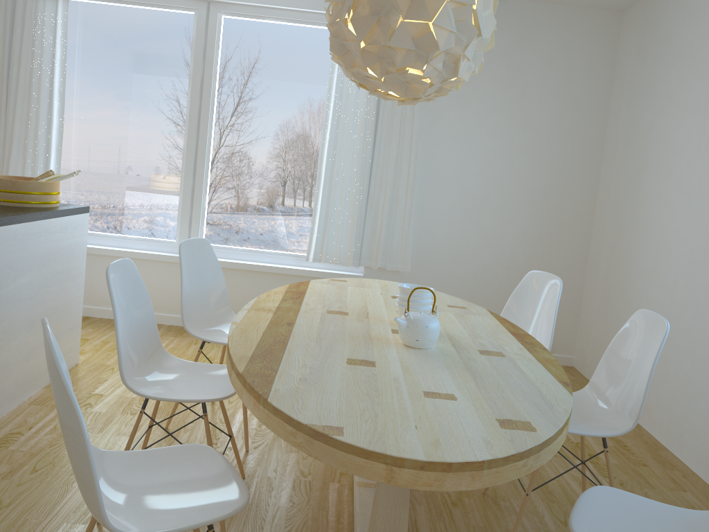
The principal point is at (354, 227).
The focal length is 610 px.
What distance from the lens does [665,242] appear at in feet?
11.8

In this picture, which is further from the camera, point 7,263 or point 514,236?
point 514,236

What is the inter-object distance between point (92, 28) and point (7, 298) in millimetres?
2585

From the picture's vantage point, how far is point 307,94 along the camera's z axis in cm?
466

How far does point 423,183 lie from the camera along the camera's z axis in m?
4.63

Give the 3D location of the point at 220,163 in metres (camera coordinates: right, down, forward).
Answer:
(-1.03, -0.49, 4.70)

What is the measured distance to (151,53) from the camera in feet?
15.2

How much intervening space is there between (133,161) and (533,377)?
3695mm

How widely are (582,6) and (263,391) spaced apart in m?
4.06

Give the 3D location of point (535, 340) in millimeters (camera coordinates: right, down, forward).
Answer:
(722, 451, 2442)

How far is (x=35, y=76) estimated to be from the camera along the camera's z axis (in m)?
4.46

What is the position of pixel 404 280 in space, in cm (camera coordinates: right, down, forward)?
(38, 41, 470)

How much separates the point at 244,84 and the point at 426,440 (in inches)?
148

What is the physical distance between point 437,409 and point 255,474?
132 cm

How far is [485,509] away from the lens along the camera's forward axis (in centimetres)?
252

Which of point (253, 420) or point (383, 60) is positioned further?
point (253, 420)

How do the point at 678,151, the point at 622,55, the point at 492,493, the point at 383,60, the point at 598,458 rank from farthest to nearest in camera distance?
1. the point at 622,55
2. the point at 678,151
3. the point at 598,458
4. the point at 492,493
5. the point at 383,60

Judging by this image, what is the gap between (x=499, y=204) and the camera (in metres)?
4.65

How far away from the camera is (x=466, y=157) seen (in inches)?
182

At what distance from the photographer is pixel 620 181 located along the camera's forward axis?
4288 mm

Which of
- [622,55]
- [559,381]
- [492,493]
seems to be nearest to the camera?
[559,381]

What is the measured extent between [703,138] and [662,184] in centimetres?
44

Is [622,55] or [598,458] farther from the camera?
[622,55]
